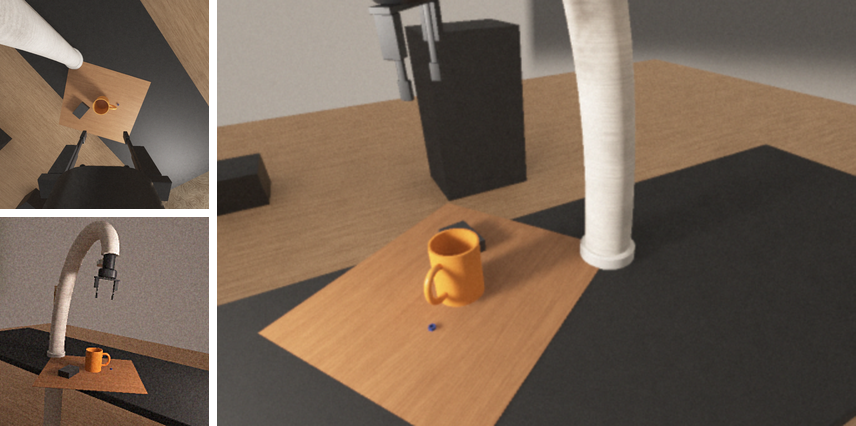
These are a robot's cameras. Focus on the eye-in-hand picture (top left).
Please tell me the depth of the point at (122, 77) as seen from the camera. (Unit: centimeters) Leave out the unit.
42.8
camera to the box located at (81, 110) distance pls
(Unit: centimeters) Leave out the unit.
45.2
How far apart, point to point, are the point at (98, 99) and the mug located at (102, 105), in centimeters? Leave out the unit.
9.9
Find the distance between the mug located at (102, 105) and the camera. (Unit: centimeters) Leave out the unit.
46.2
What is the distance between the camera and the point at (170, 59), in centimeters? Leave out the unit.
40.1
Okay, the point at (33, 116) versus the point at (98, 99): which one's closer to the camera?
point at (98, 99)
